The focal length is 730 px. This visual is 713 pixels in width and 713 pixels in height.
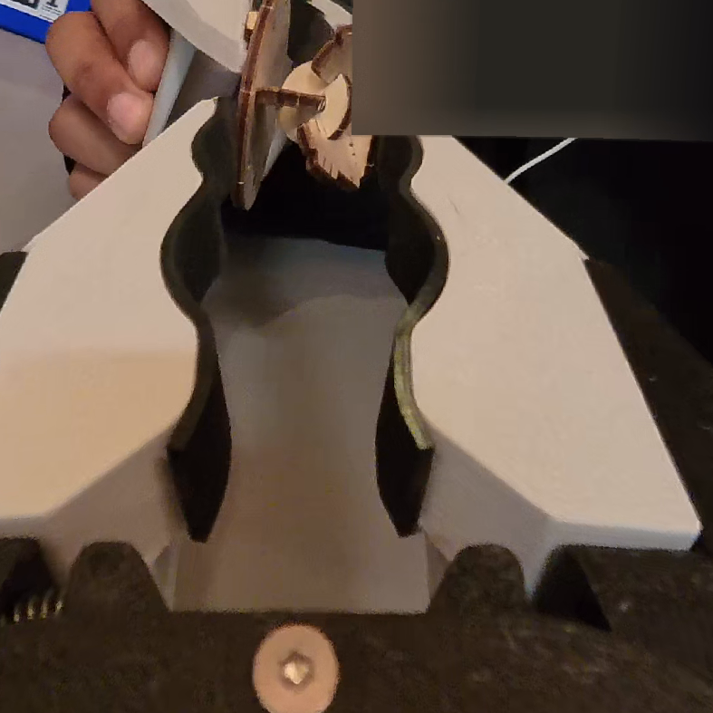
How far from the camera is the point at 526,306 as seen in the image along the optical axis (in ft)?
0.290

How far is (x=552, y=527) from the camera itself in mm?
70

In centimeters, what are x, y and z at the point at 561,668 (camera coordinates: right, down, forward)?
(1.4, 2.0, 5.9)

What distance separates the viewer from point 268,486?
0.844 ft

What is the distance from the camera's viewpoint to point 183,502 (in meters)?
0.077

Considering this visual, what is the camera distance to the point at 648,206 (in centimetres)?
28.4

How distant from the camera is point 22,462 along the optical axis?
0.071 m

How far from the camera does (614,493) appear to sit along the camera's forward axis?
0.239 ft

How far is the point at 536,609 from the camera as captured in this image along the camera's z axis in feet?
0.248

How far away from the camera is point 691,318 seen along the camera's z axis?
0.272 meters
